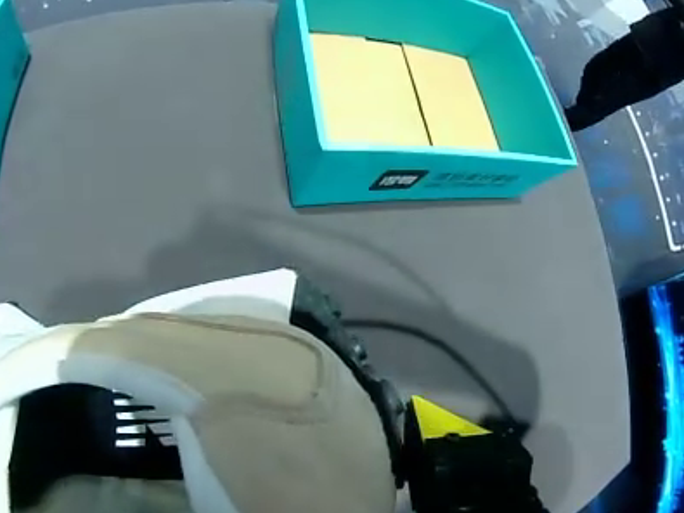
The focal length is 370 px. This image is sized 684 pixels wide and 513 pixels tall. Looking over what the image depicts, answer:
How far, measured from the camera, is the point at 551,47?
244.8cm

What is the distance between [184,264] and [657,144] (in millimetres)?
4193

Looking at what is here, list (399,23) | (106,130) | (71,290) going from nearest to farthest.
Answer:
(71,290), (106,130), (399,23)

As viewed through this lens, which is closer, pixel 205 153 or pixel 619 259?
pixel 205 153

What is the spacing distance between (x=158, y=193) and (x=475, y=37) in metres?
0.562

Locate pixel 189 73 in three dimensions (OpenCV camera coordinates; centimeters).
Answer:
(-21.2, -24.8, 42.7)

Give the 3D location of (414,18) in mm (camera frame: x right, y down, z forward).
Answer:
(106, -380, 486)

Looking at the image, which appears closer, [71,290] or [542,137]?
[71,290]

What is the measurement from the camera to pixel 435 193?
46.1 cm

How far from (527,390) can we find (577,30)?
430.0 centimetres

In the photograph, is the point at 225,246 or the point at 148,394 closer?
the point at 148,394

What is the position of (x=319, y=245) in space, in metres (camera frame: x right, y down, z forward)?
(-0.027, -0.013, 0.432)

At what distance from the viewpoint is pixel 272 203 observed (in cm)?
42.6

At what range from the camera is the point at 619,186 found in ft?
6.805

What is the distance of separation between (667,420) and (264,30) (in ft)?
8.262

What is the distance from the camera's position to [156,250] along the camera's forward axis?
372 millimetres

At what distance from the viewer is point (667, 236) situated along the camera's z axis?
225.3cm

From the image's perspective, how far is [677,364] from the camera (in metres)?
1.323

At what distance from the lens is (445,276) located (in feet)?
1.561

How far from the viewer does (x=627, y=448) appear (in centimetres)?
53.3

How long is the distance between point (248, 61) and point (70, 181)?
28.8 cm

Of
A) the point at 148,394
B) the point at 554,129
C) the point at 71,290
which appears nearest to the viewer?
the point at 148,394

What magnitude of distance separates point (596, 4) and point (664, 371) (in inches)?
182.18
